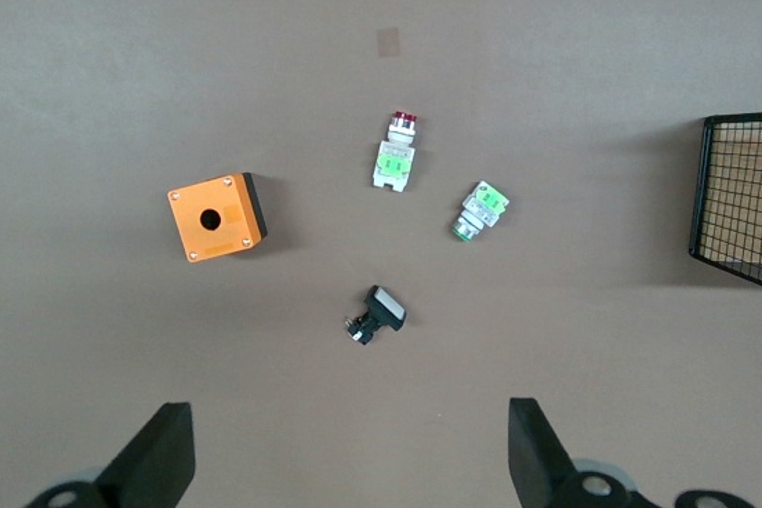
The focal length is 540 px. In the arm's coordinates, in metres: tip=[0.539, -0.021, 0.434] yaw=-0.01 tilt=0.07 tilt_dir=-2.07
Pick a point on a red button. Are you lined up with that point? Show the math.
Red button: at (396, 151)
Going straight down, the gripper lands at: (392, 206)
Offset right in the image ≈ 0.006 m
Offset up in the image ≈ 0.063 m
Image right, in the arm's axes = (cos(yaw), sin(yaw)) = (cos(-0.01), sin(-0.01)) = (1.000, -0.010)
Image up, in the arm's axes = (-sin(yaw), cos(yaw)) = (0.010, 1.000)
Move = offset right × image right + offset up × image up = 0.006 × (1.000, -0.010) + 0.063 × (0.010, 1.000) = (0.007, 0.063) m
New position = tip + move = (0.539, -0.021) + (0.007, 0.063) = (0.546, 0.042) m
Distance to move = √(0.007² + 0.063²) = 0.063 m
Lined up (within 0.02 m)? 0.063 ≥ 0.02, so no
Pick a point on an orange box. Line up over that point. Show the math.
Orange box: at (217, 218)
Going straight down, the gripper lands at: (392, 206)
Offset right in the image ≈ -0.180 m
Offset up in the image ≈ -0.002 m
Image right, in the arm's axes = (cos(yaw), sin(yaw)) = (cos(-0.01), sin(-0.01)) = (1.000, -0.010)
Image up, in the arm's axes = (-sin(yaw), cos(yaw)) = (0.010, 1.000)
Move = offset right × image right + offset up × image up = -0.180 × (1.000, -0.010) + (-0.002) × (0.010, 1.000) = (-0.180, 0.000) m
New position = tip + move = (0.539, -0.021) + (-0.180, 0.000) = (0.359, -0.021) m
Distance to move = √((-0.180)² + 0.000²) = 0.180 m
Lined up before the move (within 0.02 m)? 0.180 ≥ 0.02, so no
